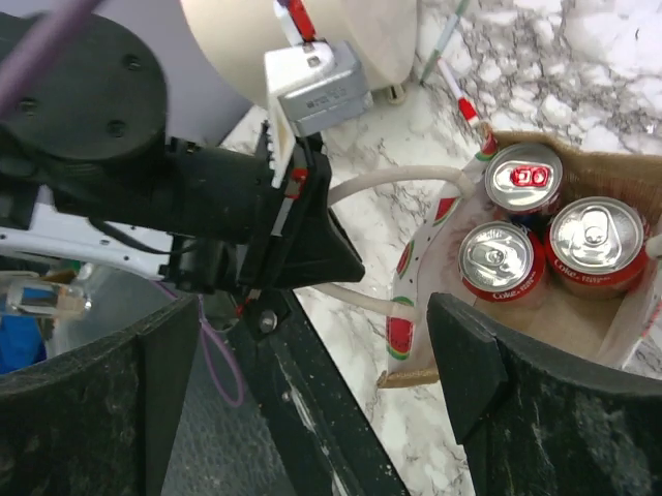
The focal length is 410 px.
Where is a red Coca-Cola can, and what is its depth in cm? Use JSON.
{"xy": [502, 255], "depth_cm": 30.0}
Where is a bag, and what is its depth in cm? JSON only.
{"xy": [603, 333], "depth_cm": 34.9}
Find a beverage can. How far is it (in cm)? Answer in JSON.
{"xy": [596, 237], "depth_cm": 27.0}
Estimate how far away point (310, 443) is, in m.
0.48
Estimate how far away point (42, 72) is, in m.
0.14
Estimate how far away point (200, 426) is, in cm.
58.1
